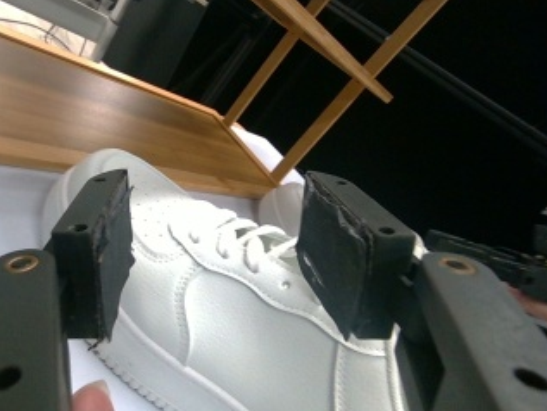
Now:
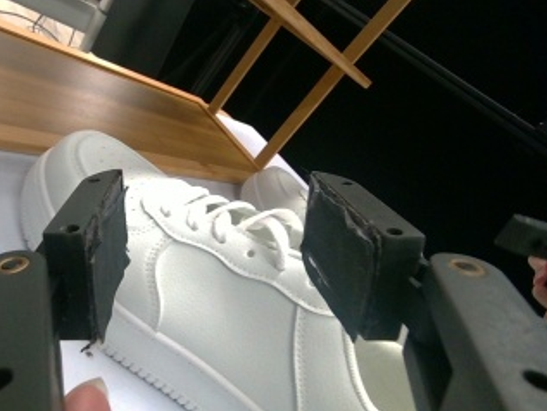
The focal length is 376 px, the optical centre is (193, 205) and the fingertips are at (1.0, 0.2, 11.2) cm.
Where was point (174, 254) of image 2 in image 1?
[204, 283]
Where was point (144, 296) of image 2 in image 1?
[172, 327]
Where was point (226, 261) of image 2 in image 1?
[260, 292]
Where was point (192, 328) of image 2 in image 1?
[224, 364]
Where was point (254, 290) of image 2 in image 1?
[291, 325]
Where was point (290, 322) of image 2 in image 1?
[331, 360]
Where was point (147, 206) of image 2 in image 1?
[175, 231]
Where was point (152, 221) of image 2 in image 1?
[181, 248]
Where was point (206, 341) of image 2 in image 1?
[238, 377]
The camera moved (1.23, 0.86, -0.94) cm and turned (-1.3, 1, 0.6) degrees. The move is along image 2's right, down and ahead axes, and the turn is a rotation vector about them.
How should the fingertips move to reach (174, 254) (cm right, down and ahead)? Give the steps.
Same point in image 1: (204, 283)
Lens distortion: small
Corrected for the turn = (204, 283) rotated by (1.3, -1, -0.6) degrees = (198, 274)
Shift in x = 198 - 174 = 24 px
Pixels from centre = 198 - 193 = 5 px
Depth = (focal length * move right - pixels from centre * move ahead) / shift = (376 * 1.23 - 5 * (-0.94)) / 24 = (462.48 - (-4.7)) / 24 = 467.18 / 24 = 19.5 cm
Right of the camera = (x - centre x) * depth / focal length = (174 - 193) * 19.5 / 376 = -1.0 cm
Down from the camera = (y - centre y) * depth / focal length = (254 - 205) * 19.5 / 376 = 2.5 cm
From the fingertips = (right, down, depth) - fingertips = (-1.0, 2.5, 19.5) - (1.0, 0.2, 11.2) = (-2.0, 2.3, 8.3) cm
Would the fingertips close on that exact spot? no
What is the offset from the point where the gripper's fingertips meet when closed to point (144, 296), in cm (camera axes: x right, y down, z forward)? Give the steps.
Same point in image 1: (172, 327)
Lens distortion: small
Corrected for the turn = (172, 327) rotated by (1.3, -1, -0.6) degrees = (167, 318)
Shift in x = 167 - 144 = 23 px
Pixels from centre = 167 - 193 = -26 px
Depth = (focal length * move right - pixels from centre * move ahead) / shift = (376 * 1.23 - (-26) * (-0.94)) / 23 = (462.48 - 24.44) / 23 = 438.04 / 23 = 19.0 cm
Right of the camera = (x - centre x) * depth / focal length = (144 - 193) * 19.0 / 376 = -2.5 cm
Down from the camera = (y - centre y) * depth / focal length = (296 - 205) * 19.0 / 376 = 4.6 cm
From the fingertips = (right, down, depth) - fingertips = (-2.5, 4.6, 19.0) - (1.0, 0.2, 11.2) = (-3.5, 4.4, 7.8) cm
Would the fingertips close on that exact spot? no
